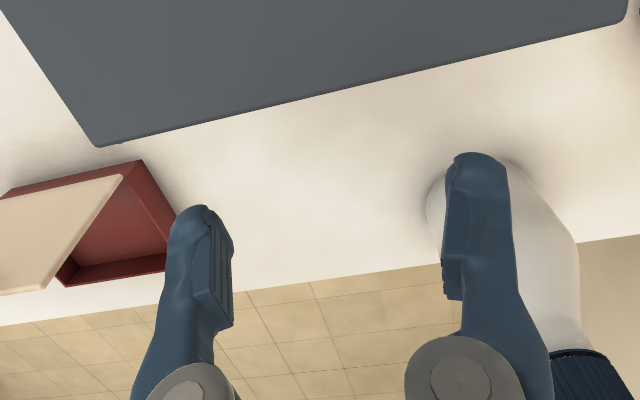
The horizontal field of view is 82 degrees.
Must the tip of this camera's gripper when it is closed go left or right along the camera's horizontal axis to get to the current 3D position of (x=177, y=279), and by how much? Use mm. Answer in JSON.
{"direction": "left", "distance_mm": 43}

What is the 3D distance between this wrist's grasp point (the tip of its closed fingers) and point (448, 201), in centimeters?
3.9

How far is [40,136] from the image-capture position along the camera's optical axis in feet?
0.94

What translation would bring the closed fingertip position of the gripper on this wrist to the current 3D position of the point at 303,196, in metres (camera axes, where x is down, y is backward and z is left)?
(-0.005, -0.188, 0.018)

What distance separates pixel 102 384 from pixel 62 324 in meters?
0.60

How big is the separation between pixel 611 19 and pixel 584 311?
4.142ft

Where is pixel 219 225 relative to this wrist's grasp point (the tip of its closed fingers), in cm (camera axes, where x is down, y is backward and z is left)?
(0.6, 0.2, 3.7)

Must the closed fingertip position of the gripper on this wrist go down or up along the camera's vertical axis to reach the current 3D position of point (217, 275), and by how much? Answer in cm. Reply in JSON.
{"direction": "down", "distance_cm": 1.9}

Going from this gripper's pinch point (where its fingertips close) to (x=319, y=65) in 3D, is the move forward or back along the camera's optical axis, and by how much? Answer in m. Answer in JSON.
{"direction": "back", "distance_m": 0.033}

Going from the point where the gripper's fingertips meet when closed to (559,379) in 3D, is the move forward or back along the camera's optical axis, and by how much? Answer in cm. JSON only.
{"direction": "forward", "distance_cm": 4.3}

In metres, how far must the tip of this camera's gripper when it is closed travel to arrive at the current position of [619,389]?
0.15

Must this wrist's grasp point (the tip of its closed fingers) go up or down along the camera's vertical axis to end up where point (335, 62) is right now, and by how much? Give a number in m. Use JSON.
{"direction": "up", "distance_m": 0.036}

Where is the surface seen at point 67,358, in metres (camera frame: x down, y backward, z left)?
(0.906, -2.097, 1.443)

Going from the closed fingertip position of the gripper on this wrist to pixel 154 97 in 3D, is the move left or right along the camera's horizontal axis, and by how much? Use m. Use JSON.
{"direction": "left", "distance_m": 0.047}

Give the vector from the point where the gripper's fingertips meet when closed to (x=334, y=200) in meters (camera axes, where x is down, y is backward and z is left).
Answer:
(-0.001, -0.189, -0.009)

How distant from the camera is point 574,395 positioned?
6.22 inches

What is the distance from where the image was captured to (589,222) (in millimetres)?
313

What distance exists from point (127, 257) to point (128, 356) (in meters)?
2.08

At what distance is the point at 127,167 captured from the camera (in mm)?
287

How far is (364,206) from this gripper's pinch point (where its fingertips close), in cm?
19.4
